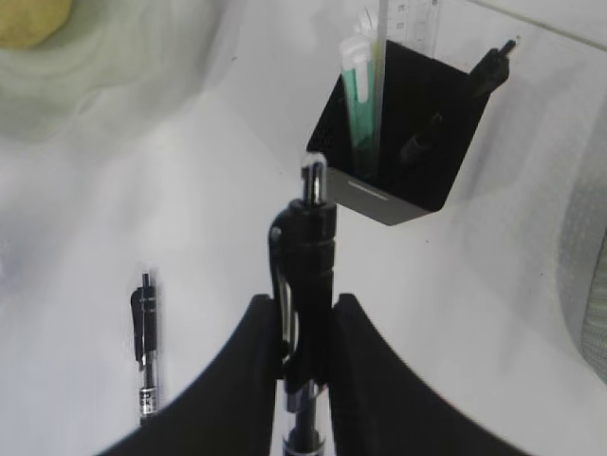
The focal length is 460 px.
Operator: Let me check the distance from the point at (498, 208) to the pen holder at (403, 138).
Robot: 10.5 centimeters
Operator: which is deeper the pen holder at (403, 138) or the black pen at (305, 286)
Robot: The pen holder
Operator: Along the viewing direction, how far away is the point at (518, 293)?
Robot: 32.7 centimeters
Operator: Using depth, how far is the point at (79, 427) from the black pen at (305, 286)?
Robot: 28.8 centimeters
